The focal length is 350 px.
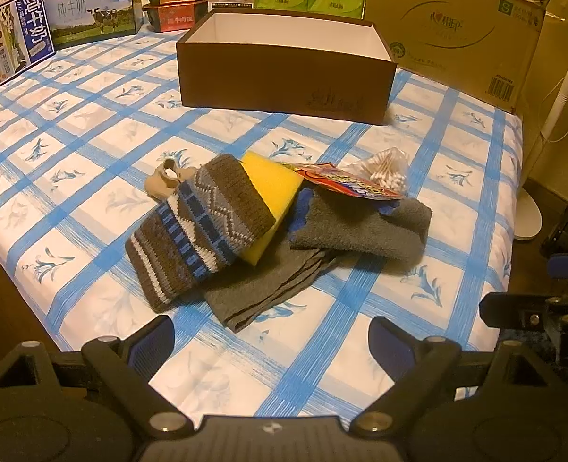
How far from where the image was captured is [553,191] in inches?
45.20

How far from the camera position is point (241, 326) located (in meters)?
0.311

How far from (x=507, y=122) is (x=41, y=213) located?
33.93 inches

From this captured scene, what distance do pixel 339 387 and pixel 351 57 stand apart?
43.8 cm

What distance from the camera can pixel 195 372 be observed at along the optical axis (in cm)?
27.9

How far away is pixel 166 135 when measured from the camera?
0.500 m

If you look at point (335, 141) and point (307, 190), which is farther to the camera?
point (335, 141)

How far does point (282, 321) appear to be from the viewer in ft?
1.047

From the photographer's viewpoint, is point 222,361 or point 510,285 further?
point 510,285

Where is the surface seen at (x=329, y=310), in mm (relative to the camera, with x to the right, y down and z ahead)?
(44, 75, 330)

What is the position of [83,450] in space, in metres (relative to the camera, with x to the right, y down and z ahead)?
(-0.034, 0.038, 0.045)

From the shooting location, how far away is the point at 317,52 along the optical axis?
47.1 cm

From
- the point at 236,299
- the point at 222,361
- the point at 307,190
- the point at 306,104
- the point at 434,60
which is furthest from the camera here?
the point at 434,60

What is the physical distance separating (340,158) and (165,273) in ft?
0.967

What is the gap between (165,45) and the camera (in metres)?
0.768

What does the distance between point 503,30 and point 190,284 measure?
75.4 centimetres

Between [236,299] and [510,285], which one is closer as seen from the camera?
[236,299]

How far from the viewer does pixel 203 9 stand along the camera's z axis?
840 mm

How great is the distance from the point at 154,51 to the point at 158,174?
51.6 cm

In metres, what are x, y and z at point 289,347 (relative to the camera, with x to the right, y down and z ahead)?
(0.005, 0.103, 0.302)

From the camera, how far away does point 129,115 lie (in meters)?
0.536

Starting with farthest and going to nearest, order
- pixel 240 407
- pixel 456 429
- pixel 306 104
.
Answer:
pixel 306 104 > pixel 240 407 > pixel 456 429

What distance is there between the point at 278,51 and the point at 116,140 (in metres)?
0.281
